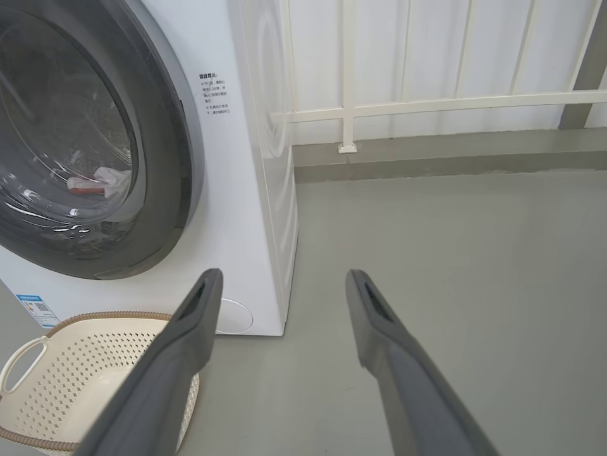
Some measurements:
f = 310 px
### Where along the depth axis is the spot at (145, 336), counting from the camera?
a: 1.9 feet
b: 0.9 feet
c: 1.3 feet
a

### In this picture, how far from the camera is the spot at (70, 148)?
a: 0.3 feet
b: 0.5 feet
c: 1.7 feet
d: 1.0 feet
c

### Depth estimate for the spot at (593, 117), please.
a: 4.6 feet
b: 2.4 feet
a

